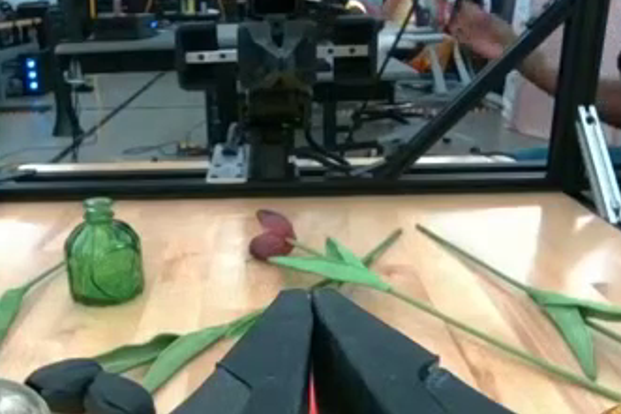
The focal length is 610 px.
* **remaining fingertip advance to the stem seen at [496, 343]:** 11 in
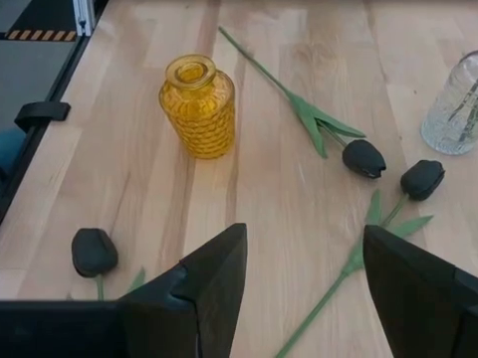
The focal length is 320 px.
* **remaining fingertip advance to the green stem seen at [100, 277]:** 5 in
